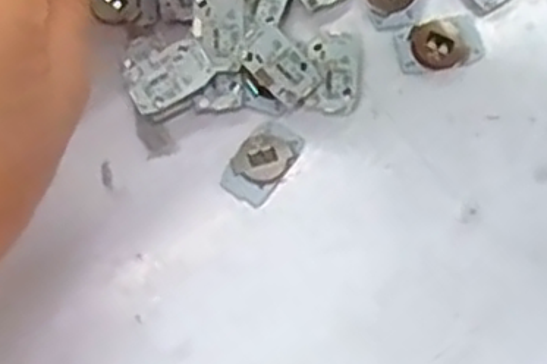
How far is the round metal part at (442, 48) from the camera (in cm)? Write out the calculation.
Endpoints: (410, 47), (468, 47)
Physical size ≈ 2.1 cm
Size in the image = 468 - 410 = 58 px
Focal length ≈ 920 px
Distance from the camera = focal length · physical size / size in the image = 920 · 2.1 / 58 = 33.3 cm
